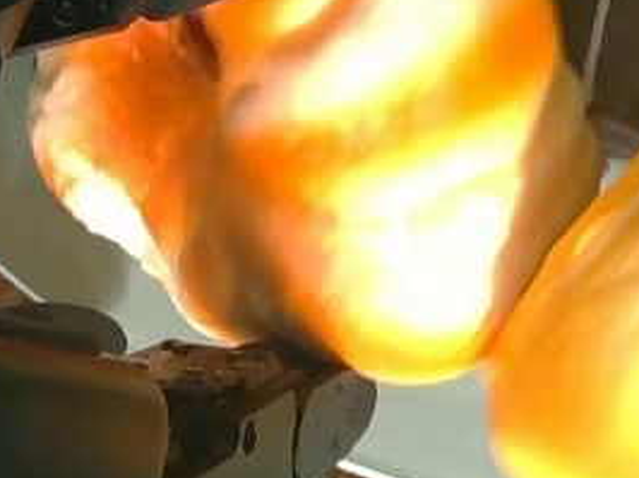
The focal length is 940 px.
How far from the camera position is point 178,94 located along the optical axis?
0.448 ft

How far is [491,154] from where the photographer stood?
0.395 ft

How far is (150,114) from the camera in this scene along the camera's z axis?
0.136 metres

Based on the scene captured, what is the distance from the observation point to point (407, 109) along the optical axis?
11.7 centimetres
